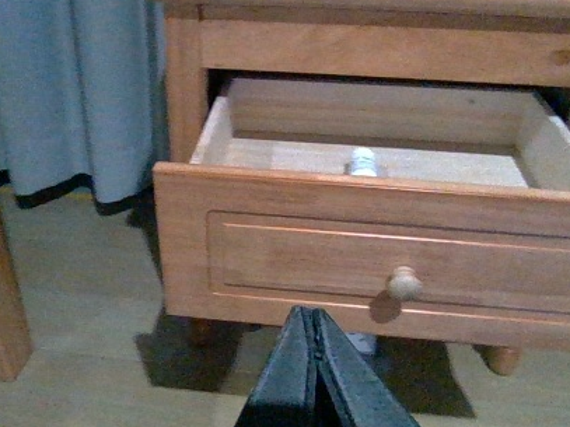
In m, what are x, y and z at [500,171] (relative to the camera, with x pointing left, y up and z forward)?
(-0.218, 0.043, 0.579)

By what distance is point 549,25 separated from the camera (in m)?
0.499

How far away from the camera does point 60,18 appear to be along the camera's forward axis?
87.3 centimetres

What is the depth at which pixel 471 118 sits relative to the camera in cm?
59.5

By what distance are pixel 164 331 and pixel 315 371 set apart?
75.1cm

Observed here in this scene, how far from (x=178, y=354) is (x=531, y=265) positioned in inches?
19.79

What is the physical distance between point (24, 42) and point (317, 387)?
0.915 m

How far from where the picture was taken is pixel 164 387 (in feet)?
2.338

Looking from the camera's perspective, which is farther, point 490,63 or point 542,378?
point 542,378

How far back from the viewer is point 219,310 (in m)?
0.454

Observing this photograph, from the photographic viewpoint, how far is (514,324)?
436mm

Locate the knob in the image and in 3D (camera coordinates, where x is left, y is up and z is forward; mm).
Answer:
(406, 282), at (-87, -49, 405)

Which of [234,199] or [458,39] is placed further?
[458,39]

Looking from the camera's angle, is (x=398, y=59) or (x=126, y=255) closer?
(x=398, y=59)

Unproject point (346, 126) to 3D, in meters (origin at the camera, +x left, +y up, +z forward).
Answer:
(-0.066, 0.095, 0.614)

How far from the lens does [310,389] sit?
0.253ft

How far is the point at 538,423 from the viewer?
2.290 feet

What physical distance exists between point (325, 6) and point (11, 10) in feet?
1.832
